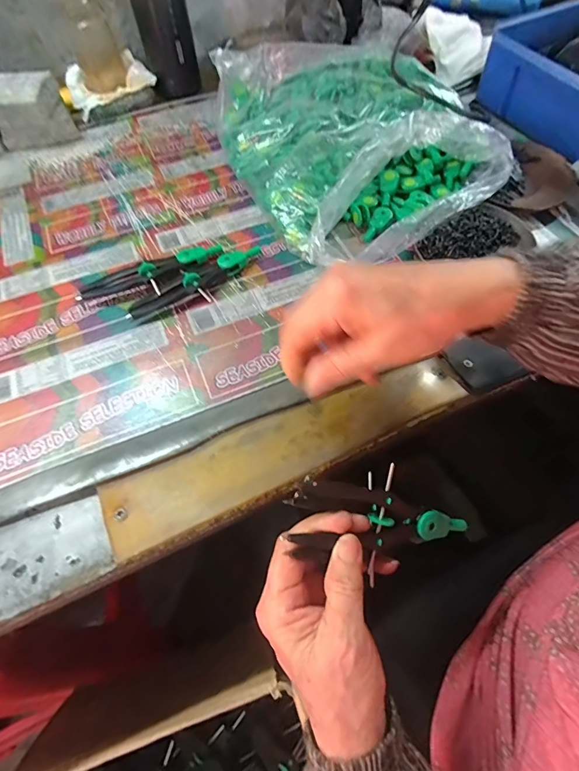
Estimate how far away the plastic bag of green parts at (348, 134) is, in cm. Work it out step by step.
Edge pixels: (226, 157), (514, 157)
Real size ≈ 31.1 cm
Size in the image = 514 - 226 = 288 px
Focal length ≈ 390 px
Depth = focal length × real size / size in the image = 390 × 31.1 / 288 = 42.1 cm
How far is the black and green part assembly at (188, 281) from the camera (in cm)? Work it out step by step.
Edge pixels: (128, 311), (261, 253)
Real size ≈ 13.8 cm
Size in the image = √((261 - 128)² + (311 - 253)²) = 145 px
Depth = focal length × real size / size in the image = 390 × 13.8 / 145 = 37.1 cm
